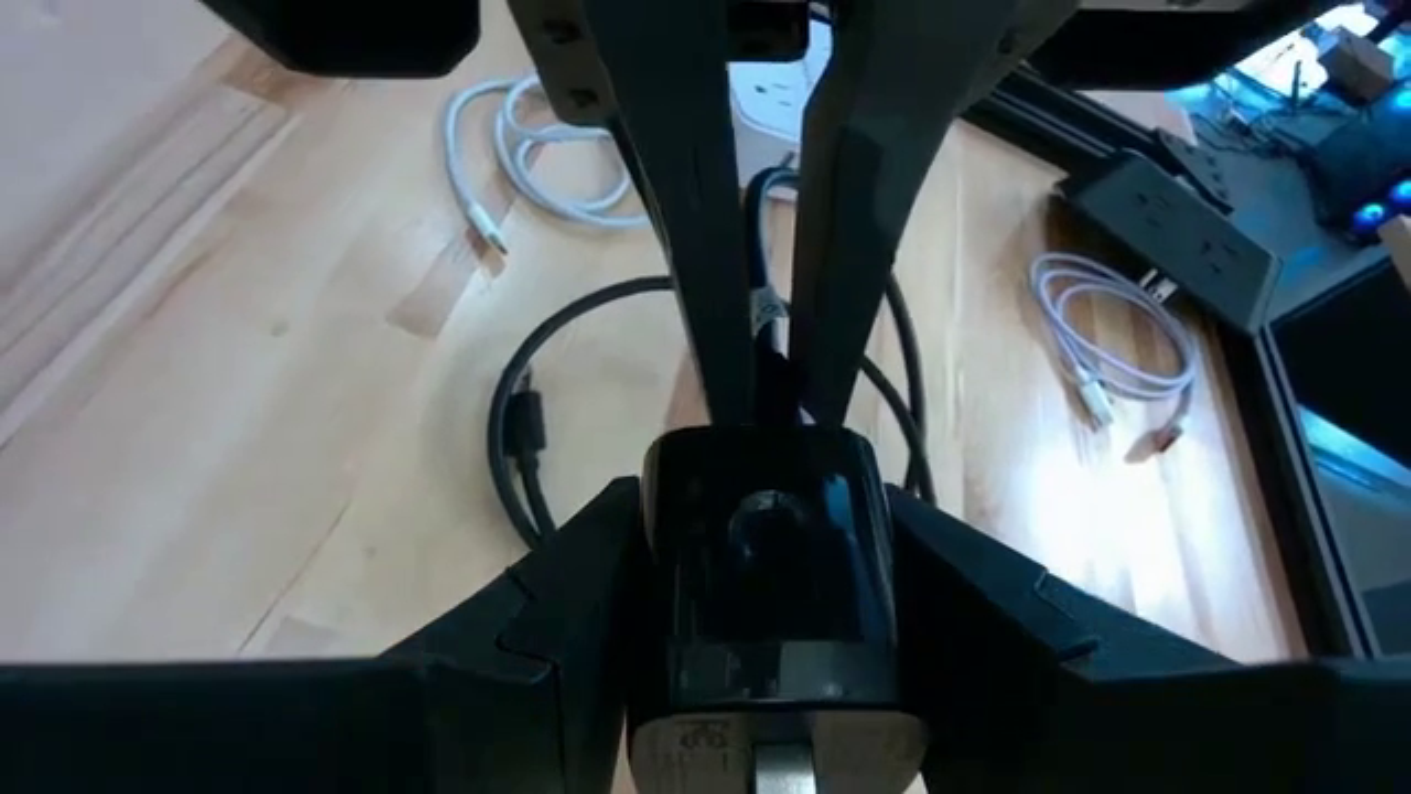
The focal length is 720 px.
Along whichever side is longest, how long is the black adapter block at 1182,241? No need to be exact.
Best guess, 12 centimetres.
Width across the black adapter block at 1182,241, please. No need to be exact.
5 centimetres wide.
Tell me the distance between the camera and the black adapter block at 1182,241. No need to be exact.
Somewhere near 41 centimetres.
